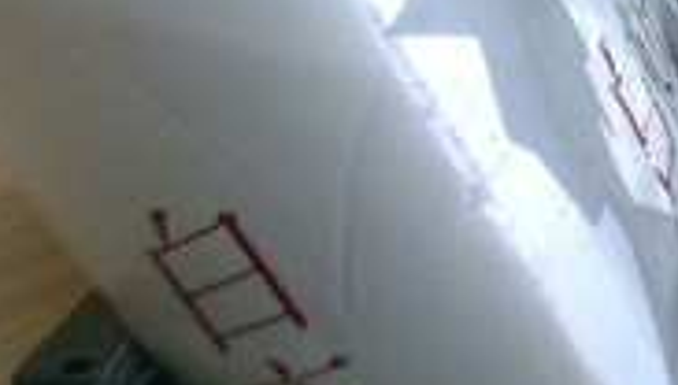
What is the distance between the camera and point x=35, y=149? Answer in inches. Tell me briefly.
Estimated at 3 in.

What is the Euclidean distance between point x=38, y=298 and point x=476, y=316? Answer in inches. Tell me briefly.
3 in

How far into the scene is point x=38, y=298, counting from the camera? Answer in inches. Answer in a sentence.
That's 5 in.

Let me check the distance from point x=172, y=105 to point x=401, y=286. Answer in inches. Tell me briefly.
Around 1 in.

